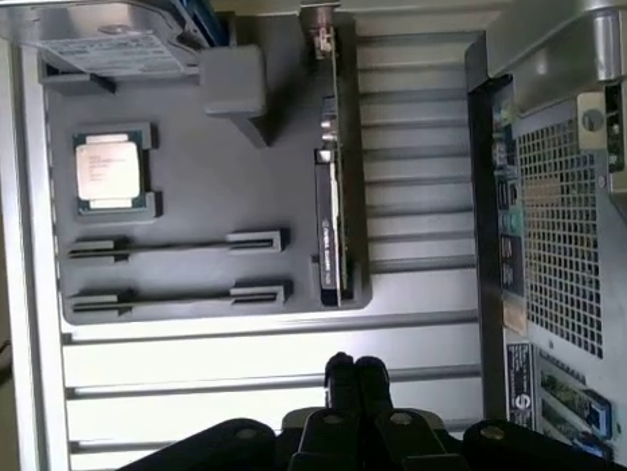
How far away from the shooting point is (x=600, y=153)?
22.6cm

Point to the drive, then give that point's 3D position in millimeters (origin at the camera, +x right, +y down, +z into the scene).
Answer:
(87, 20), at (-105, -100, 241)

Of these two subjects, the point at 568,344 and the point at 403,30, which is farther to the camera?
the point at 403,30

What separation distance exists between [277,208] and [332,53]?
0.12 m

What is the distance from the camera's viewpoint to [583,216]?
0.25 m

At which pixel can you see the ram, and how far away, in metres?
(173, 244), 0.365 metres

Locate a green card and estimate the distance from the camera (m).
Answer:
(336, 189), 0.292 m

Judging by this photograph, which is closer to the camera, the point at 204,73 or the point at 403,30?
the point at 204,73

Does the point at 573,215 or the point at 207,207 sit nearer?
the point at 573,215

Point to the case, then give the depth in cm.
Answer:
[563, 200], 26.4 cm

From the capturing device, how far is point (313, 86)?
0.36 metres

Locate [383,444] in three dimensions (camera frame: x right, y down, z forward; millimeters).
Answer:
(13, 40, 103)

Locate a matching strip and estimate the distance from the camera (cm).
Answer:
[175, 302], 34.3 cm

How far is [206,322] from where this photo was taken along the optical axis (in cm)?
37.9

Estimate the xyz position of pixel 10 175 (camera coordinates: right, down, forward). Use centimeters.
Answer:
(-21.6, -4.3, 37.3)

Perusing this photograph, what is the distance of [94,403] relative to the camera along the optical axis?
1.252 feet

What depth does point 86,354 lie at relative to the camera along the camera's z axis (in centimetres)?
38.0

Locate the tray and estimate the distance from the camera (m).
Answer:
(220, 200), 0.364 m

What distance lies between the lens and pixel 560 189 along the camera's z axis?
267mm

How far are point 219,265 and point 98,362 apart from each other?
0.380 ft

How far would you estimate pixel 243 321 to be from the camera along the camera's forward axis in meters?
0.38

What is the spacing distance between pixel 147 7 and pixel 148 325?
227 mm

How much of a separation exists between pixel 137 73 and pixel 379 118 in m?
0.17
